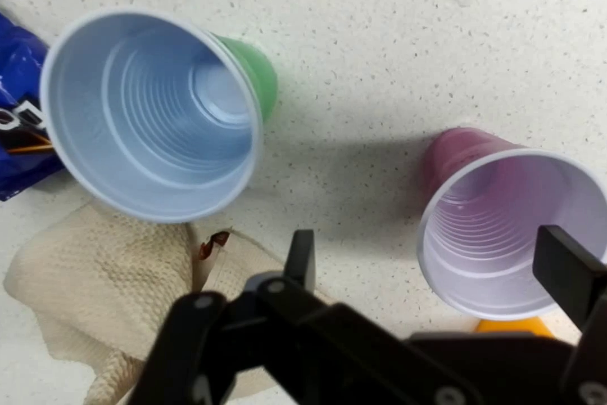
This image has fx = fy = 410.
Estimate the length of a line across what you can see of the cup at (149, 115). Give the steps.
Physical span ≈ 9.4 cm
Edge pixels: (42, 76), (259, 155)
Apparent span = √((259 - 42)² + (155 - 76)²) = 231 px
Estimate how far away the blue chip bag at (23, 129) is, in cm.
26.7
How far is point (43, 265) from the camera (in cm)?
28.9
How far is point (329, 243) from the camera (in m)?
0.34
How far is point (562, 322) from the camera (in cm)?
36.0
